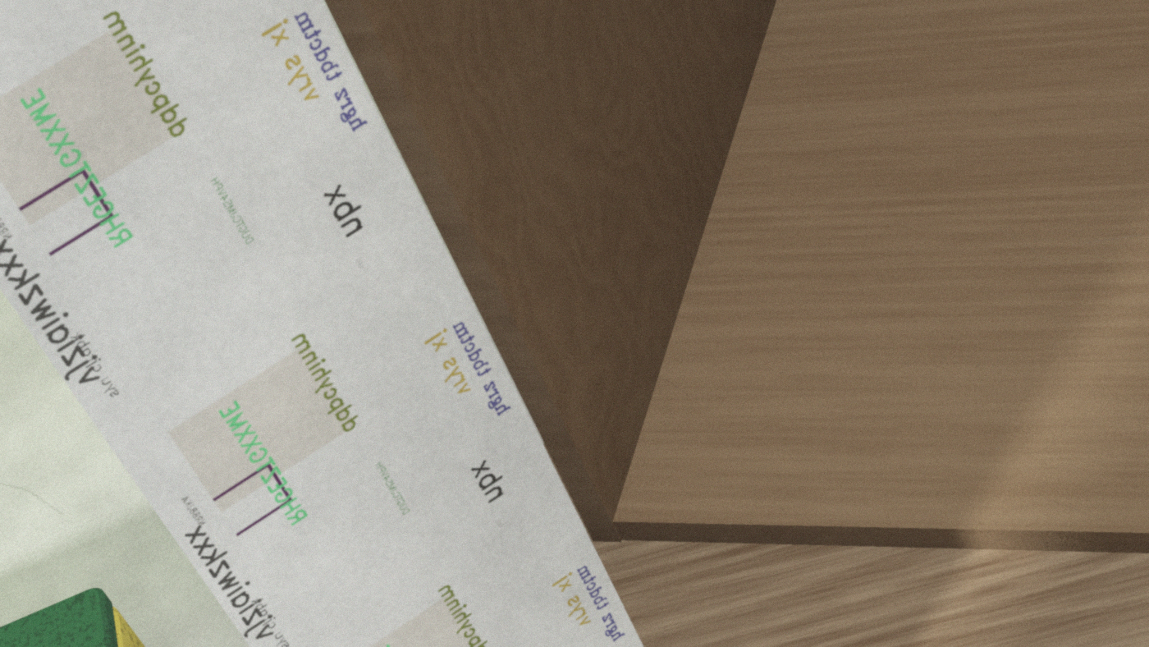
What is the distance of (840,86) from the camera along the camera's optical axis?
58.4cm

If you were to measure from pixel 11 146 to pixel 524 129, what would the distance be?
0.654 ft

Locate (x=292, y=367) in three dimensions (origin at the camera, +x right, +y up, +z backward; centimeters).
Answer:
(-3.9, -0.6, -31.7)

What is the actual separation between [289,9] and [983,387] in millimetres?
253

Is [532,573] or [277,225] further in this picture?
[532,573]

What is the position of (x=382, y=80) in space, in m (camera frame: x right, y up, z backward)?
(-0.035, 0.044, -0.420)

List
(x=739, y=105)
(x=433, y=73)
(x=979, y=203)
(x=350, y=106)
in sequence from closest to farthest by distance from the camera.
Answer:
(x=350, y=106) → (x=433, y=73) → (x=979, y=203) → (x=739, y=105)

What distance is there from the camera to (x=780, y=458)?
50.5 centimetres

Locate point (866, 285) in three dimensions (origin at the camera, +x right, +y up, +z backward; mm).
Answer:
(68, 9, -533)

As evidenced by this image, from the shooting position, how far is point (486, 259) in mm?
451

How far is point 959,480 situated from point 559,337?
0.295ft

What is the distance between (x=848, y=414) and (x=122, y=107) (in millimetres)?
257

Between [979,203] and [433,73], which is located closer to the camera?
[433,73]

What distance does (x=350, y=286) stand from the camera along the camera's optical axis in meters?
0.315

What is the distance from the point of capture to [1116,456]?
1.563ft

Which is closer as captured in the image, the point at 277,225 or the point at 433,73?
the point at 277,225

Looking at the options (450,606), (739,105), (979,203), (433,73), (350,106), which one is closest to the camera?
(350,106)

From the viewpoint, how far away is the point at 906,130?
0.565 meters

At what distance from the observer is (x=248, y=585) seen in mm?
334

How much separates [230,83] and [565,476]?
22.3cm

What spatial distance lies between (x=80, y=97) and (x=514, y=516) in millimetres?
107

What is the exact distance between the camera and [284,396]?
31.9 centimetres

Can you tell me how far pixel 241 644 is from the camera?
527mm
